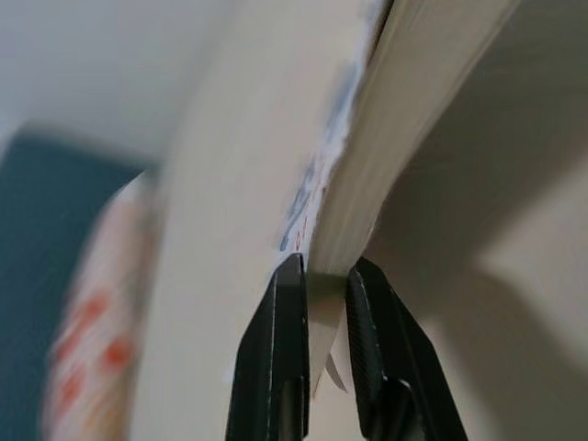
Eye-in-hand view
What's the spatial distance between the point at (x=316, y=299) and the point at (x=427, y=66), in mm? 57 millimetres
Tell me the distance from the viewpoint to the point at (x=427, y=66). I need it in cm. 7.1 centimetres
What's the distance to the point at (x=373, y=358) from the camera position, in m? 0.070 metres
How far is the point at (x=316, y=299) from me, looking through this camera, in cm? 9.3 centimetres
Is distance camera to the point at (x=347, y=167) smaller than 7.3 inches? yes
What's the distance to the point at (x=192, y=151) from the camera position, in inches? 33.5 inches
